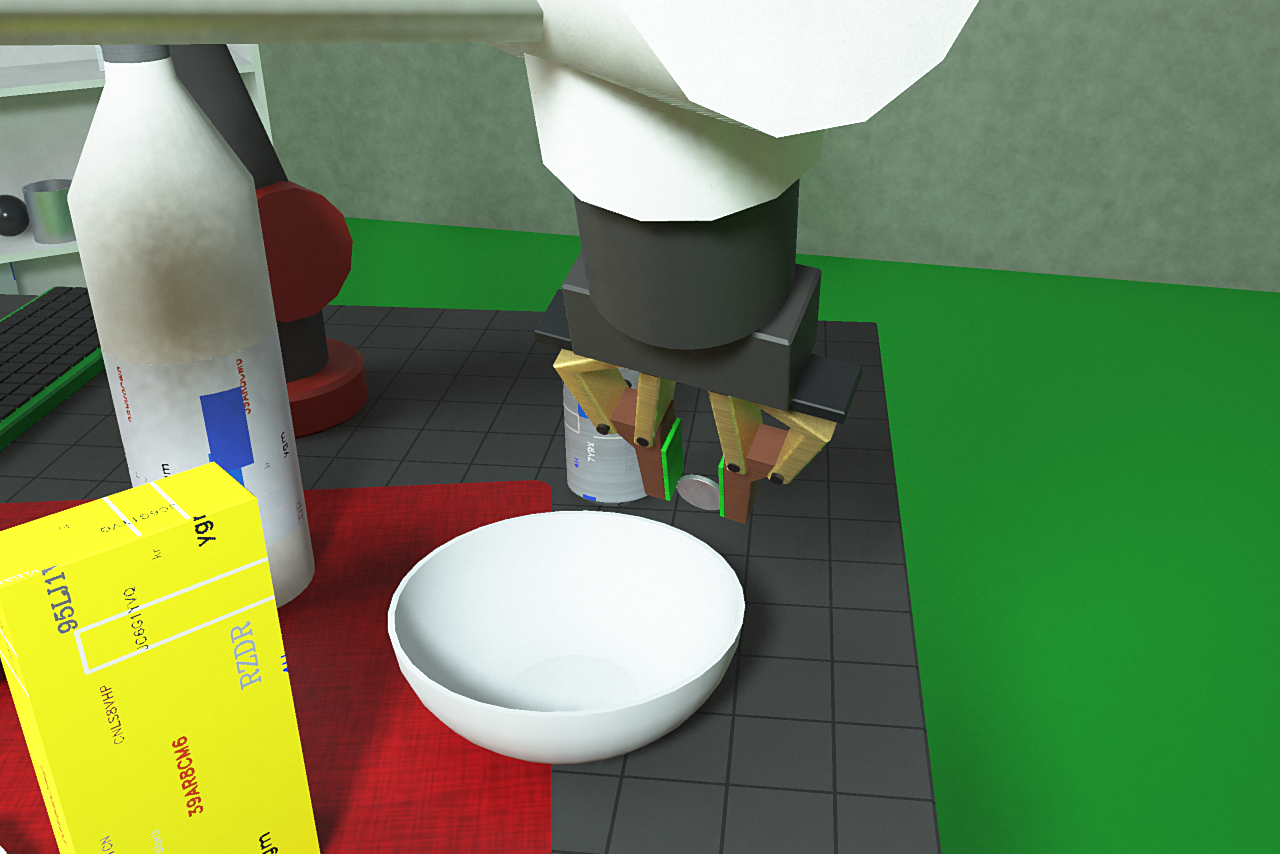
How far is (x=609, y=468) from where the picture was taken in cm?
76.6

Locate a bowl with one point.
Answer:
[567, 633]

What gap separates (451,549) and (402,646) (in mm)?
70

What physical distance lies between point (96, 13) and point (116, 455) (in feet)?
2.334

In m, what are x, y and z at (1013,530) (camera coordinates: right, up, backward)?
(0.763, -0.211, -2.504)

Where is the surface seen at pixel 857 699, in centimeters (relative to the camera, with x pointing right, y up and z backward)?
(10.8, -13.6, -61.0)

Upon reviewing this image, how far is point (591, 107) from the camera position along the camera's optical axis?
0.269m

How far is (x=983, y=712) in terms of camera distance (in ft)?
6.562

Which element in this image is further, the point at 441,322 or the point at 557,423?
the point at 441,322

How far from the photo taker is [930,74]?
372.9cm

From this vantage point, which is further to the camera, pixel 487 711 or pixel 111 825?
pixel 487 711

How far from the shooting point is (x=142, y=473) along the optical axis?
643 millimetres

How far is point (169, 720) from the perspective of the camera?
447mm

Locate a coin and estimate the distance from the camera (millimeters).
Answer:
[699, 491], 450 millimeters

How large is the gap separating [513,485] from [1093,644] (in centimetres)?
164.8

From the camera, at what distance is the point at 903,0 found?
0.771 ft

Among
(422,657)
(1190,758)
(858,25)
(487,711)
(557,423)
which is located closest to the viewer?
(858,25)

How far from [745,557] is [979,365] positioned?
105.06 inches

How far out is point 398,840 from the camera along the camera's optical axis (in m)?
0.530
